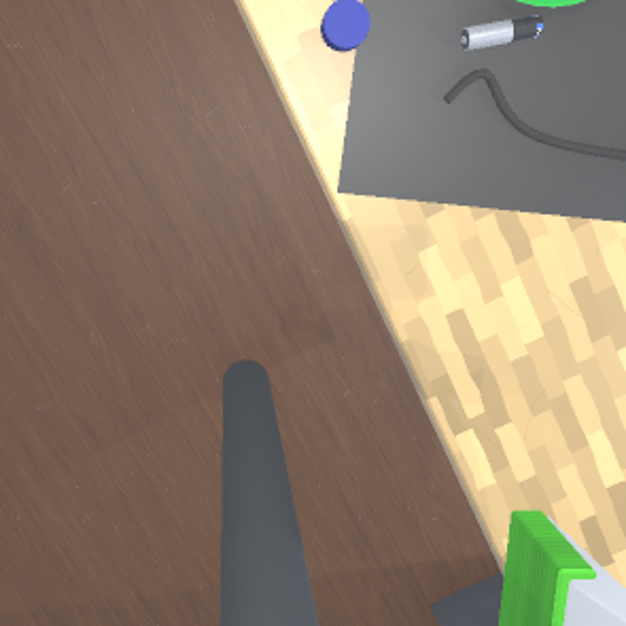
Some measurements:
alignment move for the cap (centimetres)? 6.5 to the right, then 17.7 up
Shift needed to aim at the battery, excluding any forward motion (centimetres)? 16.9 to the right, then 17.2 up
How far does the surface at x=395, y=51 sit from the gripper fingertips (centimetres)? 36.3
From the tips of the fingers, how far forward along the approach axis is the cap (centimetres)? 29.3
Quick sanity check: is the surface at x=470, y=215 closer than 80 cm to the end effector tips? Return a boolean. true
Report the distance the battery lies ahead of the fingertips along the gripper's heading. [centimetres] 29.6
